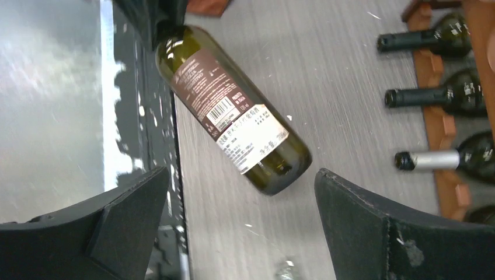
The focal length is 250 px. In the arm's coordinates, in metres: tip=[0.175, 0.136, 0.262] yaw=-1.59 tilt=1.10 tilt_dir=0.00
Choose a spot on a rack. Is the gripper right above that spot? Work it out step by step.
Rack: at (452, 189)
Going straight down, the gripper lands at: (247, 191)
Gap right in the picture ≈ 0.278 m
Gap up in the picture ≈ -0.002 m
Picture right, in the arm's axes = (cos(yaw), sin(yaw)) = (cos(-1.59), sin(-1.59)) = (-0.019, -1.000)
Picture up, in the arm's axes = (-sin(yaw), cos(yaw)) = (1.000, -0.019)
Move = gap right × picture right + gap up × picture up = 0.278 × (-0.019, -1.000) + (-0.002) × (1.000, -0.019) = (-0.007, -0.278) m
Target = tip + move = (0.175, 0.136) + (-0.007, -0.278) = (0.168, -0.142) m
Distance to move = √((-0.007)² + (-0.278)²) = 0.278 m
Lined up (within 0.02 m)? 0.278 ≥ 0.02, so no
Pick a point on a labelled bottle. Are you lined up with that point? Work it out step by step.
Labelled bottle: at (457, 95)
Going straight down, the gripper lands at: (247, 191)
Gap right in the picture ≈ 0.292 m
Gap up in the picture ≈ 0.125 m
Picture right, in the arm's axes = (cos(yaw), sin(yaw)) = (cos(-1.59), sin(-1.59)) = (-0.019, -1.000)
Picture up, in the arm's axes = (-sin(yaw), cos(yaw)) = (1.000, -0.019)
Move = gap right × picture right + gap up × picture up = 0.292 × (-0.019, -1.000) + 0.125 × (1.000, -0.019) = (0.119, -0.294) m
Target = tip + move = (0.175, 0.136) + (0.119, -0.294) = (0.294, -0.158) m
Distance to move = √(0.119² + (-0.294)²) = 0.317 m
Lined up (within 0.02 m)? 0.317 ≥ 0.02, so no
